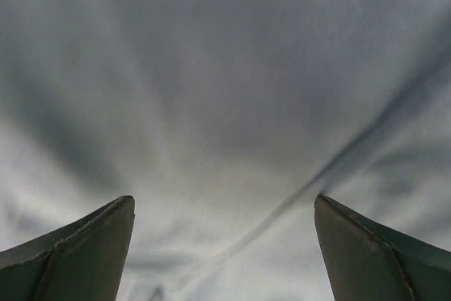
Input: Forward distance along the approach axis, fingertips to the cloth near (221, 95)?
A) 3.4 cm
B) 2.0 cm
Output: A
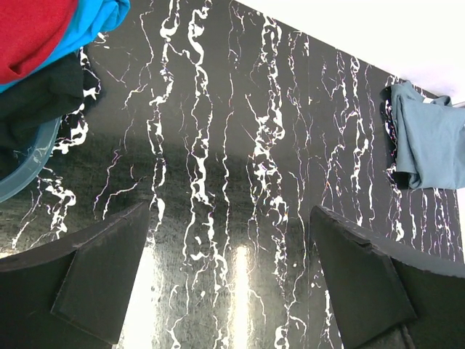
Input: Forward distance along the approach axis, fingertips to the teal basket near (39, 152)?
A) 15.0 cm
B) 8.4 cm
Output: B
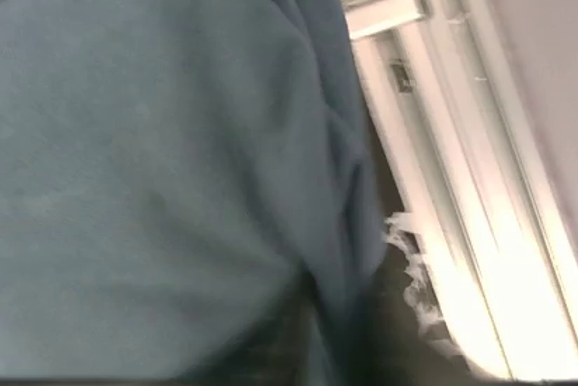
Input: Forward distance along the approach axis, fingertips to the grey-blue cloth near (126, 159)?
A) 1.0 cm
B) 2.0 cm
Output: B
